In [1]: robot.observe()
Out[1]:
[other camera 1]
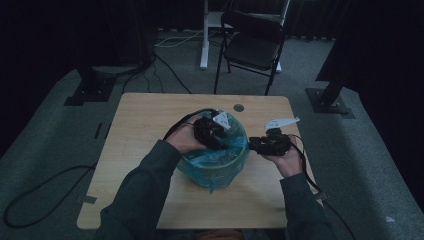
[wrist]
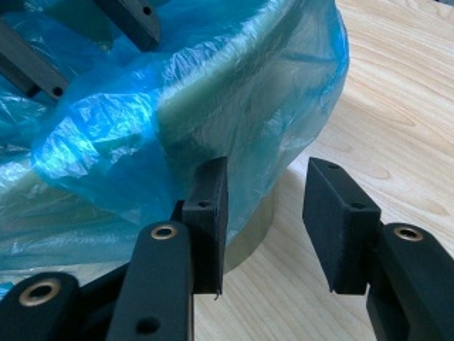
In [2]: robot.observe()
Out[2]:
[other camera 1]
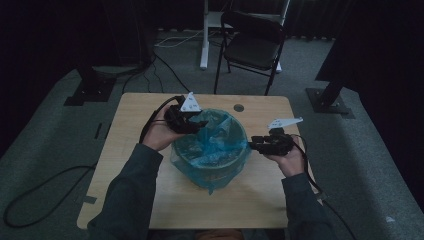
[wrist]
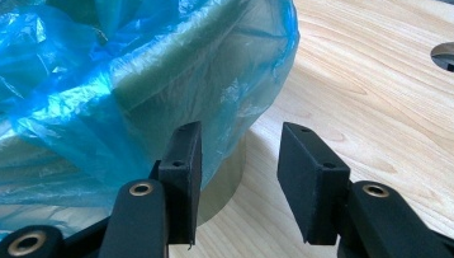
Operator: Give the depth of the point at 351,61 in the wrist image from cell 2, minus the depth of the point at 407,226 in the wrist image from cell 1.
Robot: 263 mm.
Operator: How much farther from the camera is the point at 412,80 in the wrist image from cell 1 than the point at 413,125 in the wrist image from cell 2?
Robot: 42 mm.
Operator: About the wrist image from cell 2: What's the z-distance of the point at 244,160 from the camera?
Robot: 276 mm.
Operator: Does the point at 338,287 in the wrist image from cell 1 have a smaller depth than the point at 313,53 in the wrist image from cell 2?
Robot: Yes.
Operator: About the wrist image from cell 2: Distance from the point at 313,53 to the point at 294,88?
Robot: 62 mm.
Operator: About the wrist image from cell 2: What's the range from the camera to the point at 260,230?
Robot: 239 mm.
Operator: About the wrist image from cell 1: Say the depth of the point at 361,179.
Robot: 269 mm.
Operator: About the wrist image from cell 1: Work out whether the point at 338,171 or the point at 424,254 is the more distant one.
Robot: The point at 338,171.
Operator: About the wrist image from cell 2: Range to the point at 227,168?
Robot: 248 mm.
